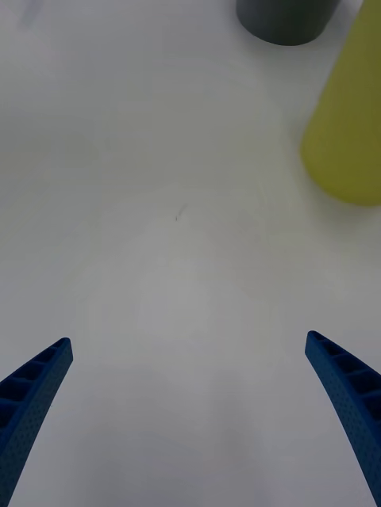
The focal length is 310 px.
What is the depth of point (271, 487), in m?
0.305
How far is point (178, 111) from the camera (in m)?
0.441
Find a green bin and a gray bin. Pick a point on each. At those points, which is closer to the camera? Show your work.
Green bin: pixel (350, 119), depth: about 31.7 cm
Gray bin: pixel (286, 20), depth: about 45.6 cm
Comparison: 31.7 < 45.6
Closer to the camera: green bin
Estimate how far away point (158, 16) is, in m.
0.496
